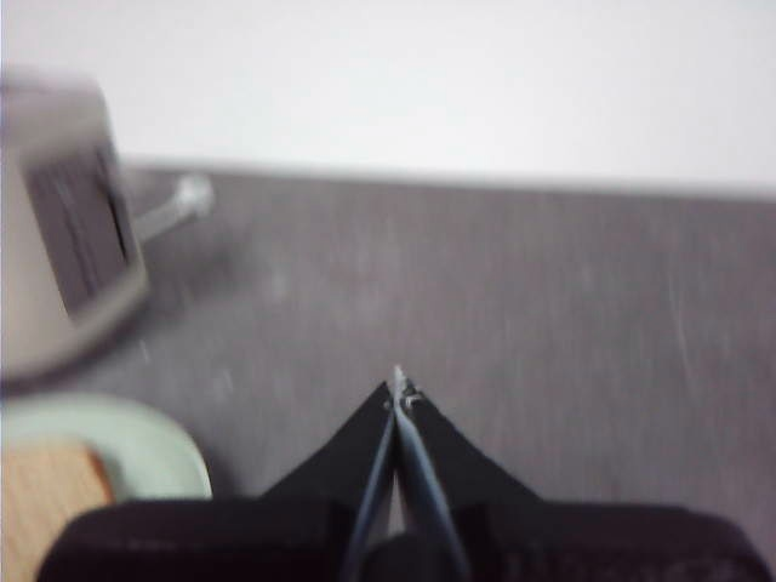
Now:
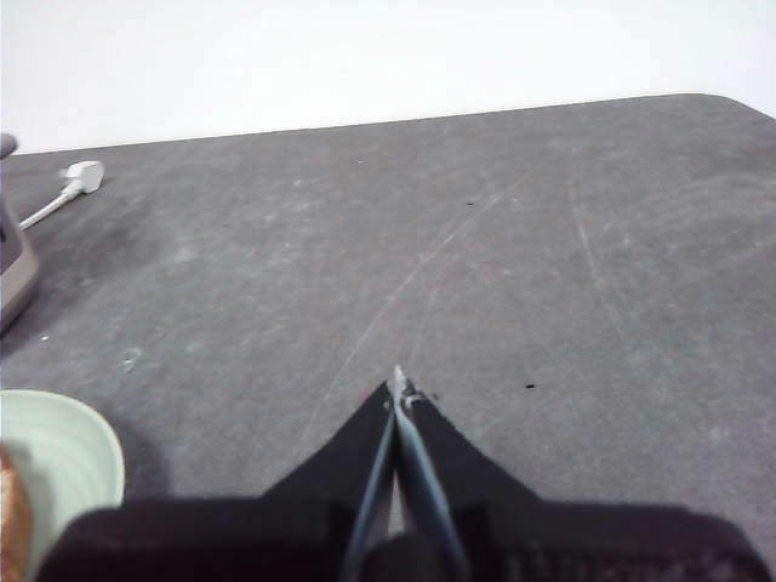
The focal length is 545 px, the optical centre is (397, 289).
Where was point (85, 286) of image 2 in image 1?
[185, 307]
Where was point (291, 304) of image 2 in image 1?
[375, 354]
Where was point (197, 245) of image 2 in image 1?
[290, 280]
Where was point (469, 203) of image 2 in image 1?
[561, 273]
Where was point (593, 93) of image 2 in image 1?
[700, 173]
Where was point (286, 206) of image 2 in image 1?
[378, 252]
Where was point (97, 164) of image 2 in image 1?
[208, 190]
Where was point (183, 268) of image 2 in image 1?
[276, 301]
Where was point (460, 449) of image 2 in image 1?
on the gripper
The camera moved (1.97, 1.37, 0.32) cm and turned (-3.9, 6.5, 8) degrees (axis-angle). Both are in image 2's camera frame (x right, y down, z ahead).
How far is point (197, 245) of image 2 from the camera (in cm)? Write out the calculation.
Same point in image 1: (290, 280)
Lens distortion: small
With the camera's turn undone = (290, 280) rotated by (3.9, -6.5, -8) degrees = (221, 262)
Shift in x = 221 - 197 = 24 px
Pixels from centre = 221 - 397 = -176 px
Depth = (focal length × move right - pixels from centre × move ahead) / shift = (545 × 1.97 - (-176) × 0.32) / 24 = (1073.65 - (-56.32)) / 24 = 1129.97 / 24 = 47.1 cm
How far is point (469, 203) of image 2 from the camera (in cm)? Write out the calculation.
Same point in image 1: (561, 273)
Lens distortion: small
With the camera's turn undone = (561, 273) rotated by (3.9, -6.5, -8) degrees = (490, 219)
Shift in x = 490 - 469 = 21 px
Pixels from centre = 490 - 397 = 93 px
Depth = (focal length × move right - pixels from centre × move ahead) / shift = (545 × 1.97 - 93 × 0.32) / 21 = (1073.65 - 29.76) / 21 = 1043.89 / 21 = 49.7 cm
